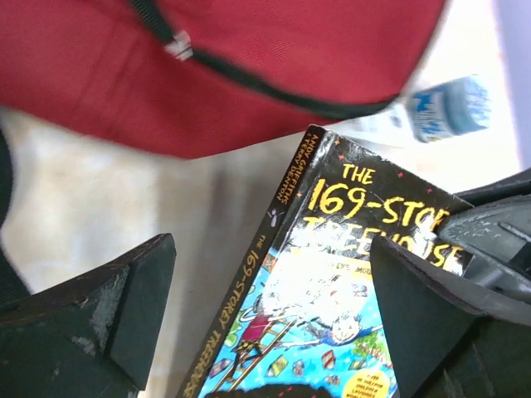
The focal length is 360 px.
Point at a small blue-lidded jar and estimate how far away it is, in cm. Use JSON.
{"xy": [450, 107], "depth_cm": 39.2}
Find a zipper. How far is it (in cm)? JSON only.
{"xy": [335, 111], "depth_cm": 22.9}
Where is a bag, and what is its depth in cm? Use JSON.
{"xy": [291, 64], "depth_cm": 21.4}
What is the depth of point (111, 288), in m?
0.092
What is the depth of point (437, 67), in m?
0.494
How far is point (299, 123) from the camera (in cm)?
22.1
